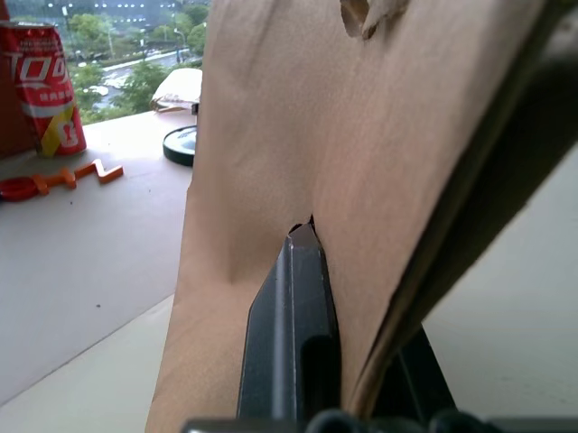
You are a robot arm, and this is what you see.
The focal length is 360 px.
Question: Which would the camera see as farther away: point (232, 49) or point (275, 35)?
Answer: Point (232, 49).

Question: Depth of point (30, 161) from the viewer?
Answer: Roughly 0.383 m.

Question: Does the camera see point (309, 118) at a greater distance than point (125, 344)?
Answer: No.

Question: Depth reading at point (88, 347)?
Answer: Roughly 0.178 m.

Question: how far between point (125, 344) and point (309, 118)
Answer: Roughly 0.147 m.

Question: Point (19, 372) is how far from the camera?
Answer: Roughly 0.168 m.

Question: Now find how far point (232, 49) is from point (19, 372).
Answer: Roughly 0.176 m.

